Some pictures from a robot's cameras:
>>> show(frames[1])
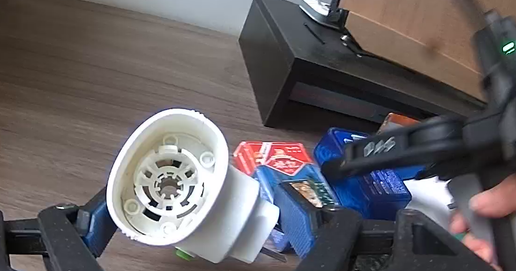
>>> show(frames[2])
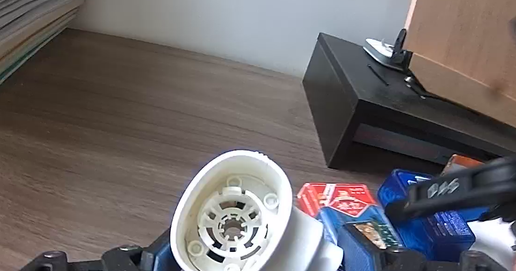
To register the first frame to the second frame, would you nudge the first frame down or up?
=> down
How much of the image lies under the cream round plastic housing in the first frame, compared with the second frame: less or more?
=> more
